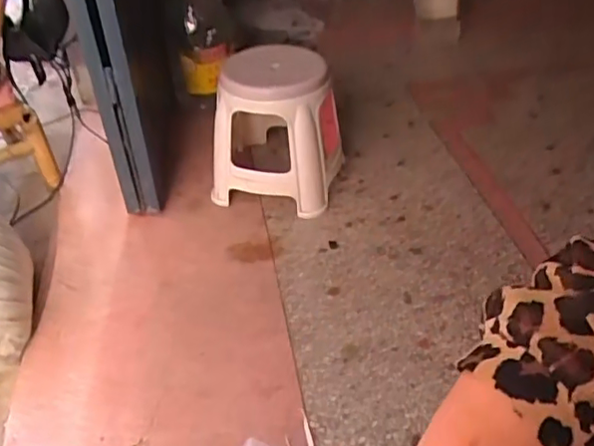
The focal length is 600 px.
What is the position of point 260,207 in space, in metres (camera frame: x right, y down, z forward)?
(-0.095, -0.040, 1.556)

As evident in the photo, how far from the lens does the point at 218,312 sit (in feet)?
4.04

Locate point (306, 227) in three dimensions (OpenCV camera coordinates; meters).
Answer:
(0.024, 0.011, 1.487)

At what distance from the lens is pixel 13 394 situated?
1.08m

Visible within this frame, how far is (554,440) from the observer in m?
0.29

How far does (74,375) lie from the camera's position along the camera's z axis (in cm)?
111.2

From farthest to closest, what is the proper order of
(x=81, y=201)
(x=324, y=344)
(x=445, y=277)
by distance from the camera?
(x=81, y=201) → (x=445, y=277) → (x=324, y=344)

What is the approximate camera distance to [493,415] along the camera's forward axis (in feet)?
0.96

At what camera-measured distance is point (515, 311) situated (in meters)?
0.32

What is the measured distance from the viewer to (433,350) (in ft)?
3.74

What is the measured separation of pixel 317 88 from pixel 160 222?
1.680 ft

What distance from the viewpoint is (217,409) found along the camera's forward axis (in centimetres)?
103.1

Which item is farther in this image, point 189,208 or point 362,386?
point 189,208

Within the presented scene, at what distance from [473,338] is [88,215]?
3.245ft

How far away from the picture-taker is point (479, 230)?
56.81 inches

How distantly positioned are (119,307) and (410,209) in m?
0.75

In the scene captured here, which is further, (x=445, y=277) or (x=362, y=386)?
(x=445, y=277)

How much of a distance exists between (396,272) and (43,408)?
75.9 centimetres

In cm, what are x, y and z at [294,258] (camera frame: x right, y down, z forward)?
(-0.6, 8.2, 137.9)

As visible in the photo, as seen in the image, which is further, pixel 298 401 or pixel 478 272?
pixel 478 272

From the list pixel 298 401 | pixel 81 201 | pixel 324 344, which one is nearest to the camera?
pixel 298 401

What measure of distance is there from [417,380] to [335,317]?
0.732ft

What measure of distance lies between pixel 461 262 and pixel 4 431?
0.97 m
